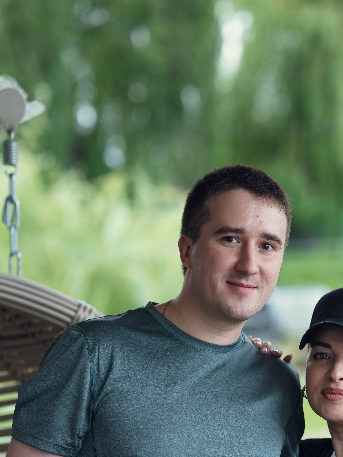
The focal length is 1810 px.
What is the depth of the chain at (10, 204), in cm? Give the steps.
Opposite edges: (13, 131), (17, 275)
Actual size ≈ 25.5 cm
Size in the image = √((17 − 13)² + (275 − 131)²) = 144 px
Distance = focal length × actual size ÷ size in the image = 1810 × 25.5 ÷ 144 = 320.5 cm
